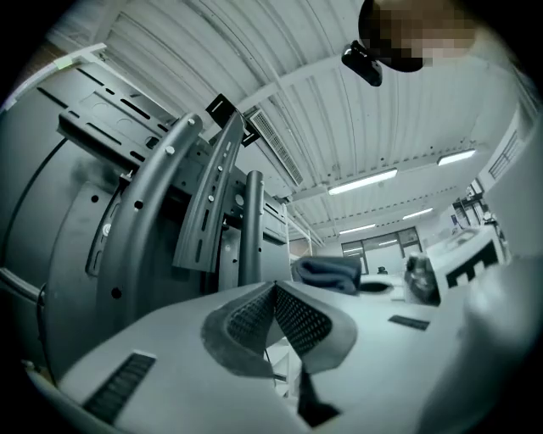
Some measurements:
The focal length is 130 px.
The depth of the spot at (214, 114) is 43 centimeters.
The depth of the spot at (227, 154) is 32 centimeters.
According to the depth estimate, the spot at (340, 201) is 287 centimeters from the camera.
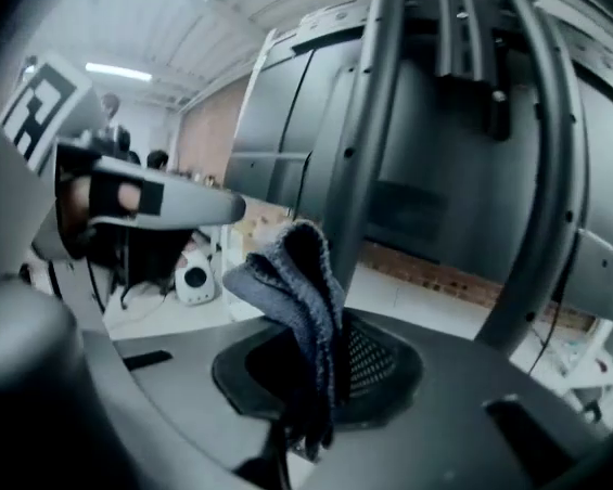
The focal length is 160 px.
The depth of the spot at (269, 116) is 38 centimeters.
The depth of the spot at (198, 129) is 260 centimeters.
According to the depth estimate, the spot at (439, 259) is 17 centimeters from the camera.
